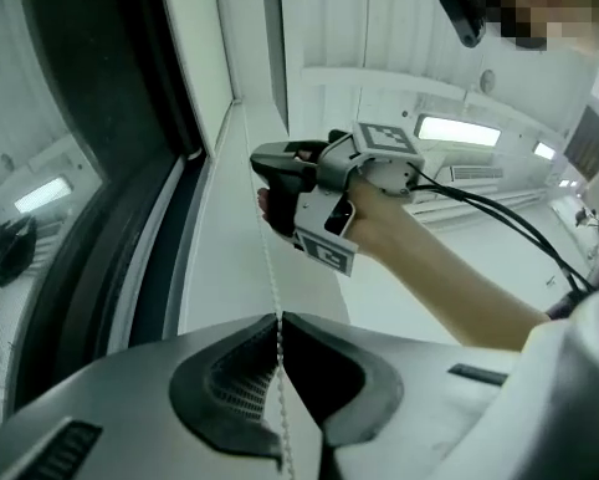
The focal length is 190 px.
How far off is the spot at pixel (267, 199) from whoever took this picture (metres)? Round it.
Close to 0.20 metres.
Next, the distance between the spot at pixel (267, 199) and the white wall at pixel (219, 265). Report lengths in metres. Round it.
My estimate is 0.16 metres.
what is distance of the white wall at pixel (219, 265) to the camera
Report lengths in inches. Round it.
I'd estimate 11 inches.
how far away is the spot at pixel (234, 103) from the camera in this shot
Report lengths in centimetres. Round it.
Looks like 78 centimetres.
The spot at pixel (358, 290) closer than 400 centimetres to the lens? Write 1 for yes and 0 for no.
1
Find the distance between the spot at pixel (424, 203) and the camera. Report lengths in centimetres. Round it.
Looks like 208 centimetres.
